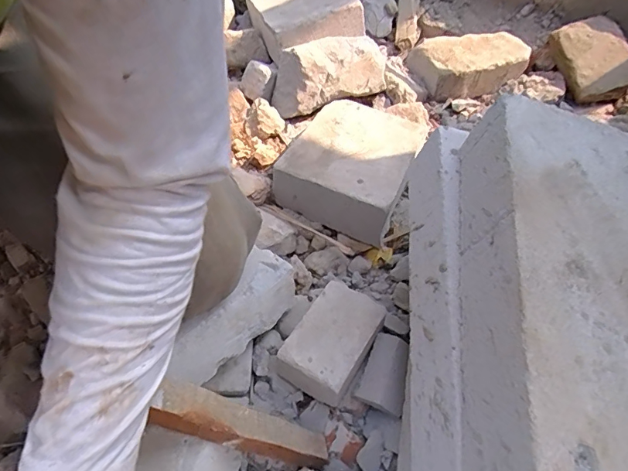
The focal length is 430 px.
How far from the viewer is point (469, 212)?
373 millimetres

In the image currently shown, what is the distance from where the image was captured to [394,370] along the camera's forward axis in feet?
1.53

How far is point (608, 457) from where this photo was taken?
227mm

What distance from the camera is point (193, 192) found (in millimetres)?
273

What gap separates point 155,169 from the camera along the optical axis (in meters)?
0.25

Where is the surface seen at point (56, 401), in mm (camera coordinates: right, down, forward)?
(-154, 99, 260)

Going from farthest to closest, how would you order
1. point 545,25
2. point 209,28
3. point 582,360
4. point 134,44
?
point 545,25
point 582,360
point 209,28
point 134,44

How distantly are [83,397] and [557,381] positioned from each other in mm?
272

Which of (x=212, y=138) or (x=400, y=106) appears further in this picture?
(x=400, y=106)

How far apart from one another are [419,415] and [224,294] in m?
0.20

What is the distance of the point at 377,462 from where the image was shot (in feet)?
1.45

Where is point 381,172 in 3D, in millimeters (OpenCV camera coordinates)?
(90, -85, 576)

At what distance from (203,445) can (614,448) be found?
308mm

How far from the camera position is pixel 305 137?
2.057 ft

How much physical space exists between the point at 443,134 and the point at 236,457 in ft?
1.25

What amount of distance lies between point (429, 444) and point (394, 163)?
0.37 metres

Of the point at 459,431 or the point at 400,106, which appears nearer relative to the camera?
the point at 459,431

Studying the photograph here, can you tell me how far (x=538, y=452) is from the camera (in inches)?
8.65

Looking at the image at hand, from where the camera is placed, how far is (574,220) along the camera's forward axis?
312 mm

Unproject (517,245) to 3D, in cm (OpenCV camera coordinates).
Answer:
(13.7, 0.7, 28.8)

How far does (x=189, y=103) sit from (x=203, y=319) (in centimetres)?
22.9

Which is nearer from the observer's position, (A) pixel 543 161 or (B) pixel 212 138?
(B) pixel 212 138

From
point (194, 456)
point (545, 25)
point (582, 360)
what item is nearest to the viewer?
point (582, 360)
